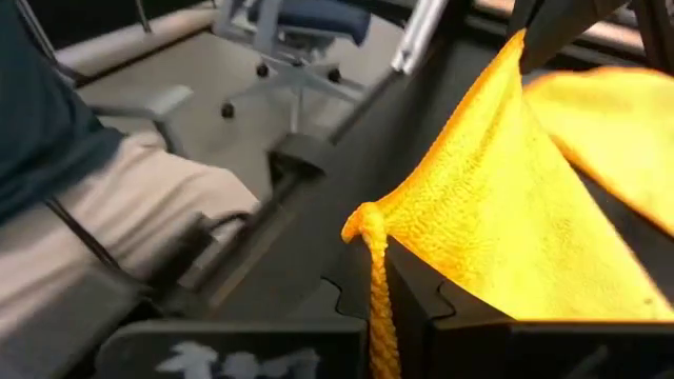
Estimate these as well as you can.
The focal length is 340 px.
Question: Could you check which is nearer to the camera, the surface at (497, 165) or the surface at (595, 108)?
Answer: The surface at (497, 165)

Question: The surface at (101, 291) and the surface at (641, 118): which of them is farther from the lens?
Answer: The surface at (641, 118)

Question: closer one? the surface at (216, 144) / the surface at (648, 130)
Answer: The surface at (648, 130)

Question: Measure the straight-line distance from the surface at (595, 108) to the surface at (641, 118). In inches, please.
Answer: 1.2 inches

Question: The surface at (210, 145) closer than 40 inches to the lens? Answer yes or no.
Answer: No

